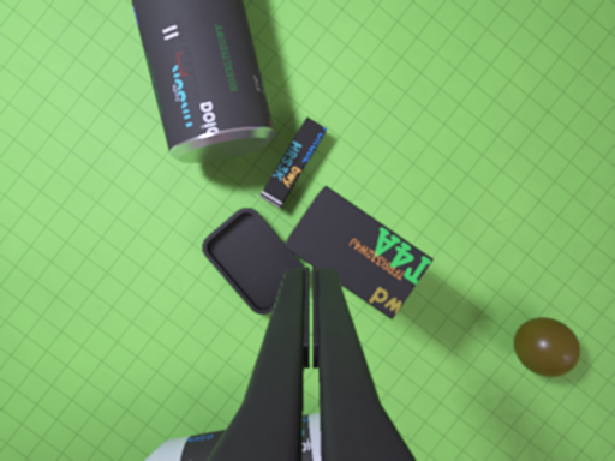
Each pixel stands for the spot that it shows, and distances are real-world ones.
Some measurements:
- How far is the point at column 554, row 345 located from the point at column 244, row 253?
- 212 millimeters.
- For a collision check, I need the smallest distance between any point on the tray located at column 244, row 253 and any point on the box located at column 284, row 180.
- 9 millimeters.
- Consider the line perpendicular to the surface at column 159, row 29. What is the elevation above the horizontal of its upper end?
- 62°.
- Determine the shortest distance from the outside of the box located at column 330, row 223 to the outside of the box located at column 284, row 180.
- 16 millimeters.
